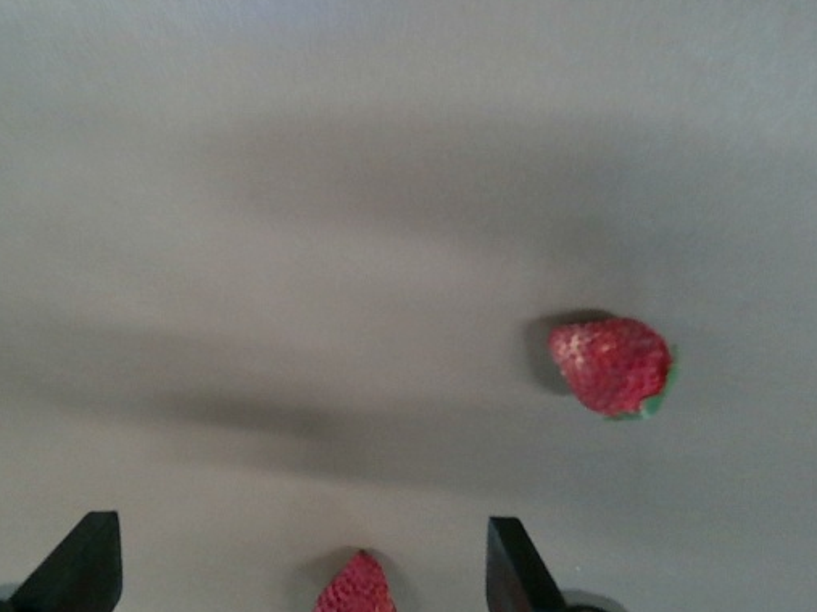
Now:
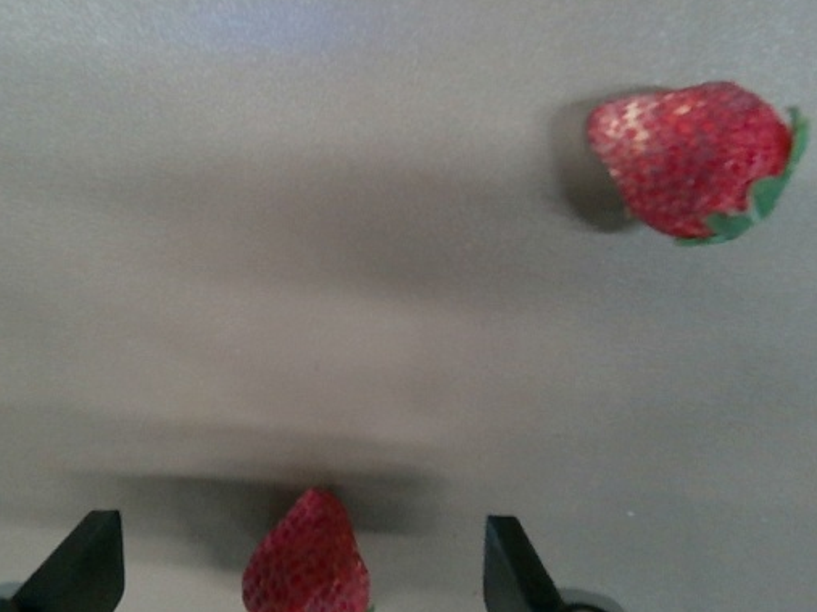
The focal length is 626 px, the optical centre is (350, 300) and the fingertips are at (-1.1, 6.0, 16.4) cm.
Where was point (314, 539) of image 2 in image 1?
[362, 593]
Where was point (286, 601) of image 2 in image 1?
out of view
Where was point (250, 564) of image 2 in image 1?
[318, 608]
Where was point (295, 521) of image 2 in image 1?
[349, 579]
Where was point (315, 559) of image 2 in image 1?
[363, 606]
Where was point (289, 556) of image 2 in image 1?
[346, 604]
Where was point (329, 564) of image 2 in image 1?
[372, 609]
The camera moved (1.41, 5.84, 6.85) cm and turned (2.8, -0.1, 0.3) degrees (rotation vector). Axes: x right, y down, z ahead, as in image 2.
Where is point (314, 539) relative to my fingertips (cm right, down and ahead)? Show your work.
Same point in image 1: (362, 593)
Lens distortion: small
Corrected for the turn = (362, 593) rotated by (-2.8, 0.1, -0.3) degrees = (365, 631)
Parallax in y = 631 - 539 = 92 px
Pixels from centre = 631 - 300 = 331 px
Depth = (focal length * move down - pixels from centre * move ahead) / parallax = (626 * 5.84 - 331 * 6.85) / 92 = (3655.84 - 2267.35) / 92 = 1388.49 / 92 = 15.1 cm
Right of the camera = (x - centre x) * depth / focal length = (314 - 350) * 15.1 / 626 = -0.9 cm
Down from the camera = (y - centre y) * depth / focal length = (539 - 300) * 15.1 / 626 = 5.8 cm
From the fingertips = (right, down, depth) - fingertips = (-0.9, 5.8, 15.1) - (-1.1, 6.0, 16.4) = (0.2, -0.2, -1.3) cm
Would closing now pinch that exact spot? yes
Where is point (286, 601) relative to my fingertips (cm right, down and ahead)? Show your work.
Same point in image 1: out of view, so can't triangulate
Depth ~ 14.4 cm
Right of the camera = (x - centre x) * depth / focal length = (286 - 350) * 14.4 / 626 = -1.5 cm
Down from the camera = (y - centre y) * depth / focal length = (601 - 300) * 14.4 / 626 = 6.9 cm
From the fingertips = (right, down, depth) - fingertips = (-1.5, 6.9, 14.4) - (-1.1, 6.0, 16.4) = (-0.4, 0.9, -2.0) cm
Would closing now pinch that exact spot? yes
